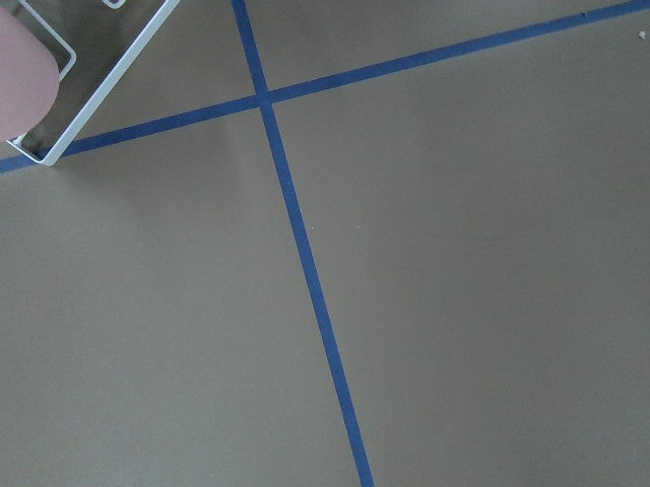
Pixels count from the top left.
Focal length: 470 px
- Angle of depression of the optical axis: 87 degrees
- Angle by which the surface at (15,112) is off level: 76 degrees
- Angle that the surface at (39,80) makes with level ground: 80 degrees
